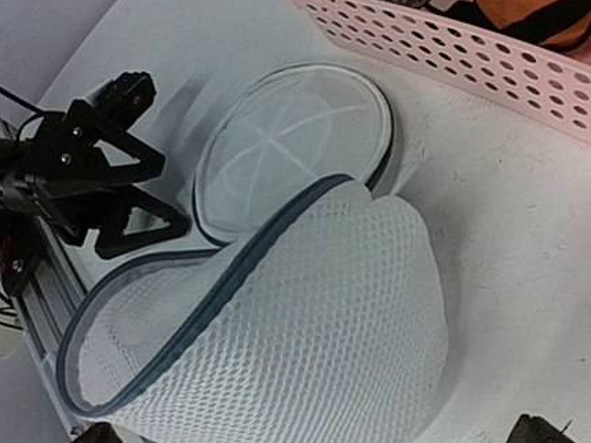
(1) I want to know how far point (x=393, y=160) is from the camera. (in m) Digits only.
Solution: 0.304
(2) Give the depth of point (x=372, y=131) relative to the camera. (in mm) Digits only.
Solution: 290
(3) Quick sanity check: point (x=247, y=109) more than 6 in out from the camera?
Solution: Yes
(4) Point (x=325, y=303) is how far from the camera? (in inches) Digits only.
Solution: 7.1
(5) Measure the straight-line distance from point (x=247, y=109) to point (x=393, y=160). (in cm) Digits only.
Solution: 12.9
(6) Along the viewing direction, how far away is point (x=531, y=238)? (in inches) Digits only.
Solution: 9.6
